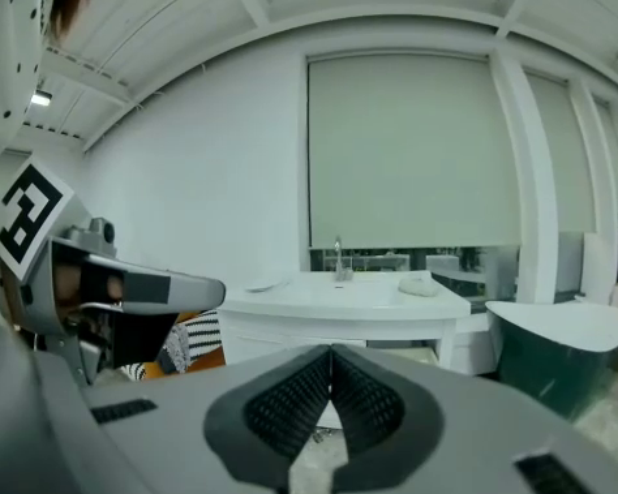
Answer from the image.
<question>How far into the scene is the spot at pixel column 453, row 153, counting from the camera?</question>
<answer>1042 mm</answer>
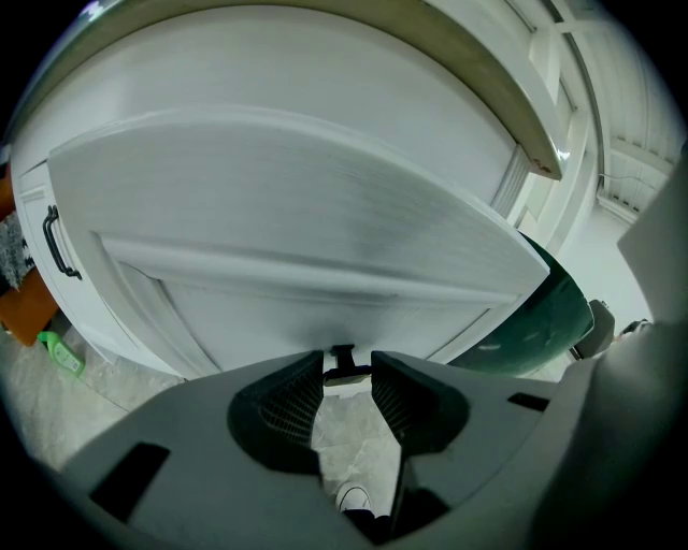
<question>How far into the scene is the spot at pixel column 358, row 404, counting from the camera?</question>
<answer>482 mm</answer>
